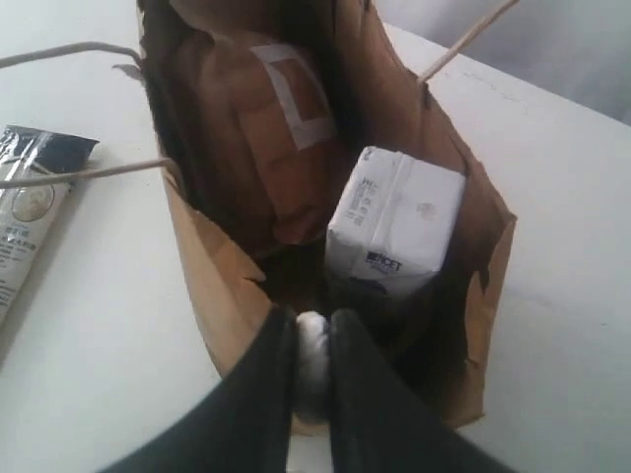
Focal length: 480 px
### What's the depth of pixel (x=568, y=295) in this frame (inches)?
16.9 inches

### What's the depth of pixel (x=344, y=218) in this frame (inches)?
7.3 inches

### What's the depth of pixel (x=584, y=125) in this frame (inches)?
20.7 inches

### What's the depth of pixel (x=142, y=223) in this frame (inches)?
18.5 inches

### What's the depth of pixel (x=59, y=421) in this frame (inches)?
15.1 inches

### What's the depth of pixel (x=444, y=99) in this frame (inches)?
21.5 inches

